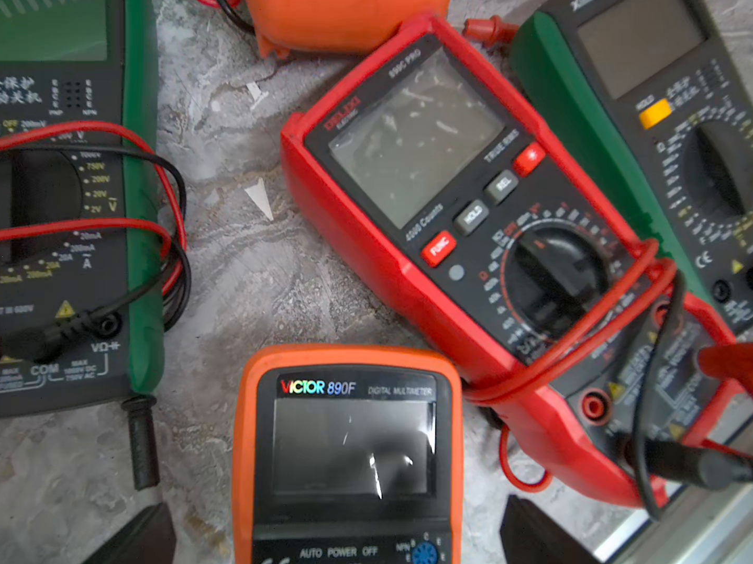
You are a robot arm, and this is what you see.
Considering only the image's vertical axis, the way the red-cased meter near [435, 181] lies from the orange-cased black-faced multimeter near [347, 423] is up.
In the image, the sideways direction away from the red-cased meter for the gripper is left.
